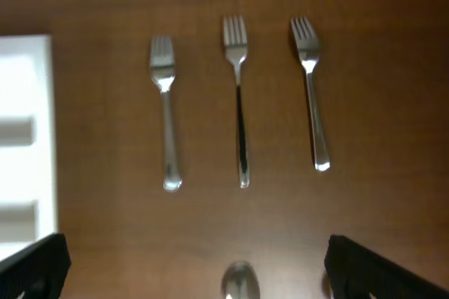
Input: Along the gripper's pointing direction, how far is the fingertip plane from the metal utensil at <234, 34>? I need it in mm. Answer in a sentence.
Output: Moving straight along its axis, the tool tip reaches the level of the metal utensil at <234, 34> after 282 millimeters.
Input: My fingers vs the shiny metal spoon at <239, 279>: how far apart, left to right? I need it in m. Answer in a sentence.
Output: The side-to-side move that centers the gripper on the shiny metal spoon at <239, 279> is 0.053 meters to the right.
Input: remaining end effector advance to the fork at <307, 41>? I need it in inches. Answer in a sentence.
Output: Ignoring sideways offset, the fork at <307, 41> is ahead of the fingertips along the gripper's pointing direction by 10.9 inches.
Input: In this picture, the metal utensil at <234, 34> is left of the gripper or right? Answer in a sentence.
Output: From the hand's current position, the metal utensil at <234, 34> is to the right.
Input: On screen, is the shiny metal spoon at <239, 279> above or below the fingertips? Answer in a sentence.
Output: In the picture, the shiny metal spoon at <239, 279> is below the fingertips.
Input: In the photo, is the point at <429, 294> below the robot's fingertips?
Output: Yes.
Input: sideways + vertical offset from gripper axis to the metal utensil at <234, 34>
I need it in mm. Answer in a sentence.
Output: The alignment correction needed for the metal utensil at <234, 34> in the gripper's frame is 47 millimeters to the right and 62 millimeters up.
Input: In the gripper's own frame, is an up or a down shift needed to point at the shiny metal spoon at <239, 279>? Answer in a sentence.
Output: To aim directly at the shiny metal spoon at <239, 279>, the end effector must shift, in its own frame, down.
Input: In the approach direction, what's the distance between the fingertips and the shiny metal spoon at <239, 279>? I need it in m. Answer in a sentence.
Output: Along the gripper's pointing direction, the shiny metal spoon at <239, 279> lies ahead of the fingertips by 0.160 meters.
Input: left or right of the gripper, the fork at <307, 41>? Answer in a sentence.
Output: With the gripper as reference, the fork at <307, 41> sits to the right.
